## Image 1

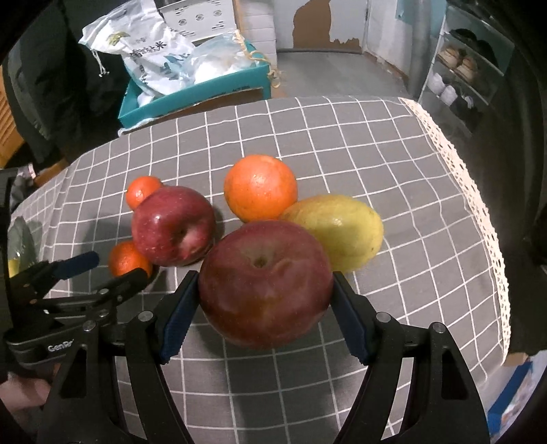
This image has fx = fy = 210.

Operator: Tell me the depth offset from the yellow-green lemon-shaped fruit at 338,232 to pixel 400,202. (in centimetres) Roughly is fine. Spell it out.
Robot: six centimetres
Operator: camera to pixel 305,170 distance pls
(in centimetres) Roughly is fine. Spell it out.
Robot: twenty-two centimetres
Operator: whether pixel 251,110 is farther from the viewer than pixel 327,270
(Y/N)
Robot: Y
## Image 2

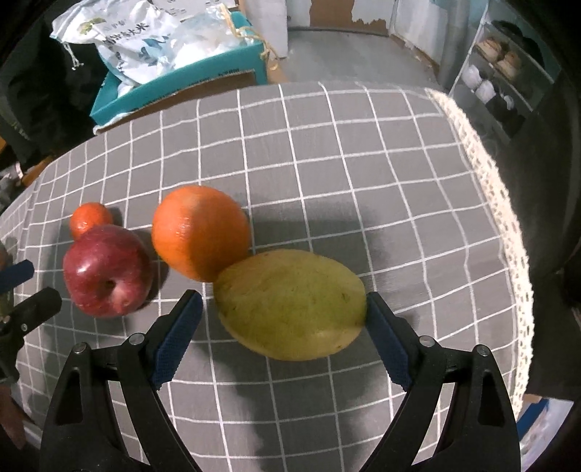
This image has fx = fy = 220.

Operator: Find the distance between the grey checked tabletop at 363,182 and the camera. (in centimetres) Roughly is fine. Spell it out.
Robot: seventeen centimetres
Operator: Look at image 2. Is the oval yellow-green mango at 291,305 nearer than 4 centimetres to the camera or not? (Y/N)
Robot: N
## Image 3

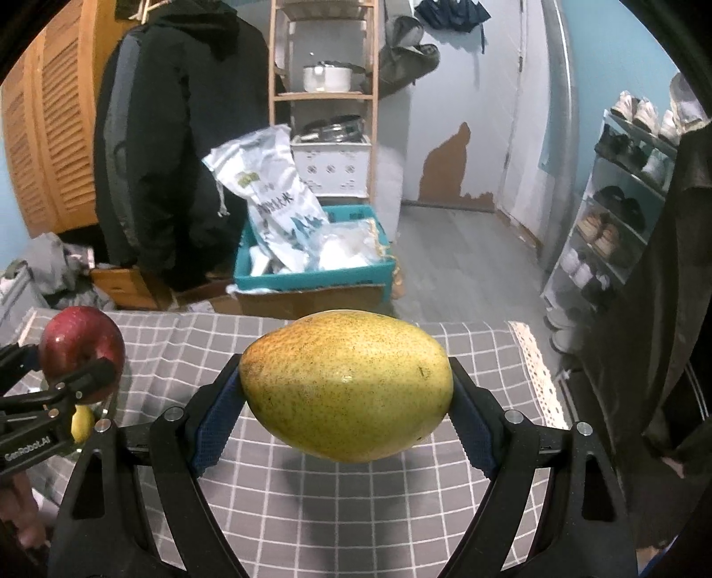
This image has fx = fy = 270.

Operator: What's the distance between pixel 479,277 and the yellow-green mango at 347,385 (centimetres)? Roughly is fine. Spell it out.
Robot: one hundred twenty-two centimetres
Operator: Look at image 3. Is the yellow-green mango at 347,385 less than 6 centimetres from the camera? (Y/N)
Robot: N
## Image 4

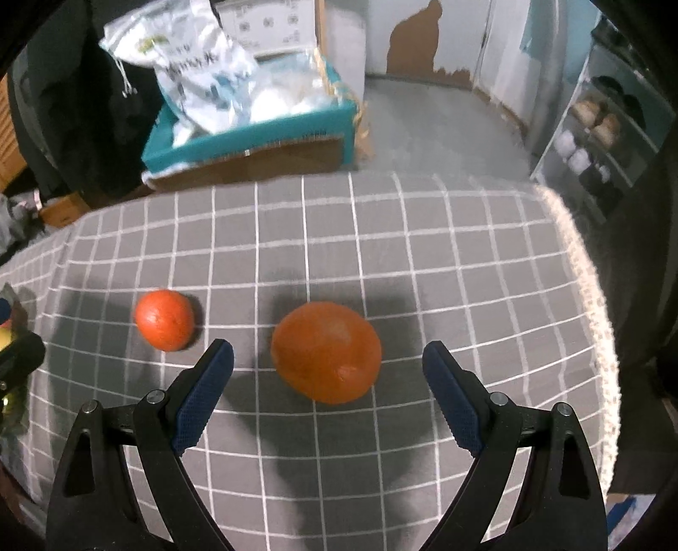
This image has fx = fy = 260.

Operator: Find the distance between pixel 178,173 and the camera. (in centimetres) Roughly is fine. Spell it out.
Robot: thirty-five centimetres
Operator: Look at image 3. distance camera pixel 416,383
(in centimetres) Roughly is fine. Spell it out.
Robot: eight centimetres
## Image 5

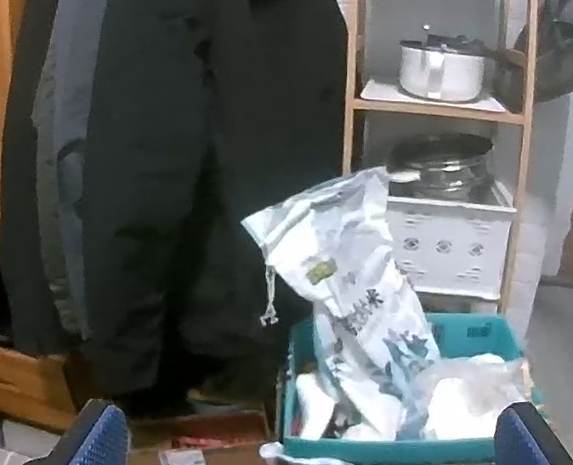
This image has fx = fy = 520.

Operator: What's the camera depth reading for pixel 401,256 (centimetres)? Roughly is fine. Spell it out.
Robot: eighty-four centimetres
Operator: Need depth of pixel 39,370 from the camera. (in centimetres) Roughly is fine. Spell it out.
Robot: ninety-four centimetres
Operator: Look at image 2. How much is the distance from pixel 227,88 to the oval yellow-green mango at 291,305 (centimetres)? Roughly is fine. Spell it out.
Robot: forty-one centimetres
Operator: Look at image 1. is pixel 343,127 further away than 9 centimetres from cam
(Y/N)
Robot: Y
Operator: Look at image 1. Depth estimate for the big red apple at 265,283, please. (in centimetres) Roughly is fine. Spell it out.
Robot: eight centimetres
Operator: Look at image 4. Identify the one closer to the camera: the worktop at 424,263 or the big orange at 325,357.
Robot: the big orange
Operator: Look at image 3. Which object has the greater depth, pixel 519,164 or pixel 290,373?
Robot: pixel 519,164
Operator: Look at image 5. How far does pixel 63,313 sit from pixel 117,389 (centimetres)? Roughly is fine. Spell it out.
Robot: fifteen centimetres
